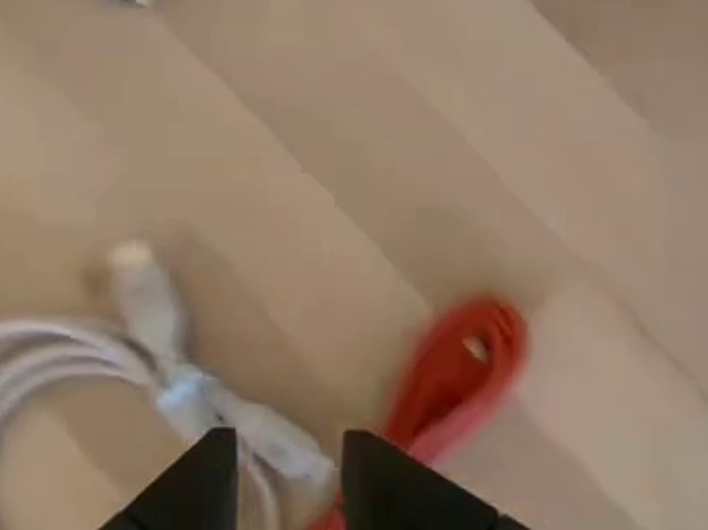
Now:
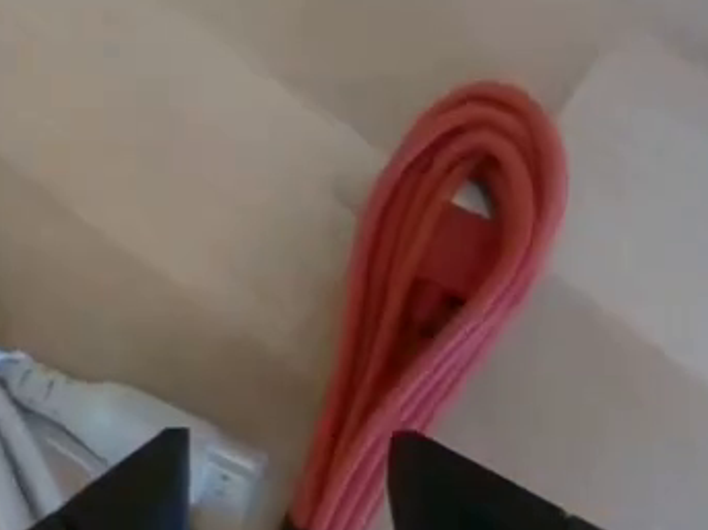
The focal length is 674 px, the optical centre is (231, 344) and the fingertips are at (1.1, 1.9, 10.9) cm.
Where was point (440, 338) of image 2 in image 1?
[446, 418]
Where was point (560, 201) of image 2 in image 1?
[524, 361]
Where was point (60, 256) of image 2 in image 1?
[246, 328]
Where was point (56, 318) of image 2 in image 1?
[235, 361]
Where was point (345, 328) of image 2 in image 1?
[396, 401]
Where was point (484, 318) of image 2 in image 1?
[470, 412]
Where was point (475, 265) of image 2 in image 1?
[472, 383]
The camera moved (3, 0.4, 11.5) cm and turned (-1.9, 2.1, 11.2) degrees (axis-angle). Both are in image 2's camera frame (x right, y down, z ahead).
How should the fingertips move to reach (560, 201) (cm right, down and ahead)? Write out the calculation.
In image 1: (524, 361)
Lens distortion: small
Corrected for the turn = (524, 361) rotated by (1.9, -2.1, -11.2) degrees = (491, 285)
Shift in y = 285 - 201 = 84 px
Pixels from centre = 285 - 344 = -59 px
Depth = (focal length * move down - pixels from centre * move ahead) / shift = (674 * 0.4 - (-59) * 11.5) / 84 = (269.6 - (-678.5)) / 84 = 948.1 / 84 = 11.3 cm
Right of the camera = (x - centre x) * depth / focal length = (560 - 231) * 11.3 / 674 = 5.5 cm
Down from the camera = (y - centre y) * depth / focal length = (201 - 344) * 11.3 / 674 = -2.4 cm
Offset = (right, down, depth) - fingertips = (5.5, -2.4, 11.3) - (1.1, 1.9, 10.9) = (4.4, -4.3, 0.4) cm
Would closing now pinch that exact spot? no
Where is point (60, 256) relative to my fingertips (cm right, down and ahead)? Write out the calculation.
In image 1: (246, 328)
Lens distortion: small
Corrected for the turn = (246, 328) rotated by (1.9, -2.1, -11.2) degrees = (216, 306)
Shift in x = 216 - 60 = 156 px
Pixels from centre = 216 - 231 = -15 px
Depth = (focal length * move right - pixels from centre * move ahead) / shift = (674 * 3 - (-15) * 11.5) / 156 = (2022 - (-172.5)) / 156 = 2194.5 / 156 = 14.1 cm
Right of the camera = (x - centre x) * depth / focal length = (60 - 231) * 14.1 / 674 = -3.6 cm
Down from the camera = (y - centre y) * depth / focal length = (256 - 344) * 14.1 / 674 = -1.8 cm
Offset = (right, down, depth) - fingertips = (-3.6, -1.8, 14.1) - (1.1, 1.9, 10.9) = (-4.7, -3.7, 3.2) cm
Would closing now pinch that exact spot? no
